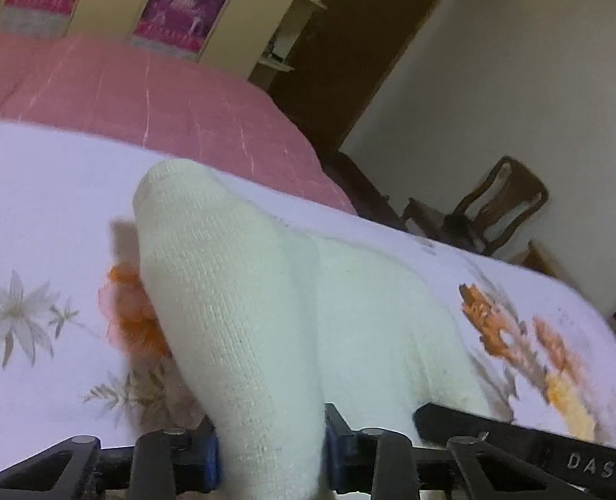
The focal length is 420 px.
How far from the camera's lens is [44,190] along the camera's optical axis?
21.1 cm

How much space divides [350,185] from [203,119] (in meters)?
2.053

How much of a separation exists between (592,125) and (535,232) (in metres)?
0.726

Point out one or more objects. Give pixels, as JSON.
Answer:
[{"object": "cream knit garment", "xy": [273, 329]}]

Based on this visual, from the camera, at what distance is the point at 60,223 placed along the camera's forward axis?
7.88 inches

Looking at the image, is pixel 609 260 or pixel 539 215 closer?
pixel 609 260

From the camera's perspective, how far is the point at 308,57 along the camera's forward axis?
2.800 m

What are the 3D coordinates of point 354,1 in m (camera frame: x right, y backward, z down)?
(0.354, -2.609, -1.765)

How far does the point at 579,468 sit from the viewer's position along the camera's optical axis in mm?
182

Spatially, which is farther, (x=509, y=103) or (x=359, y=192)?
(x=359, y=192)

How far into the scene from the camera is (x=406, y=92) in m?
3.089

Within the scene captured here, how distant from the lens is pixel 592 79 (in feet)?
6.174

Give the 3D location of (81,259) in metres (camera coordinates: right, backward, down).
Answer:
(-0.113, -0.191, 0.002)

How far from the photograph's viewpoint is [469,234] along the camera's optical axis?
2.366m

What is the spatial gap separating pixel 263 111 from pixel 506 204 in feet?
4.886

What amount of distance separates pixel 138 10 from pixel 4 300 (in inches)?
86.63

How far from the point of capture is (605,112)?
5.975 feet
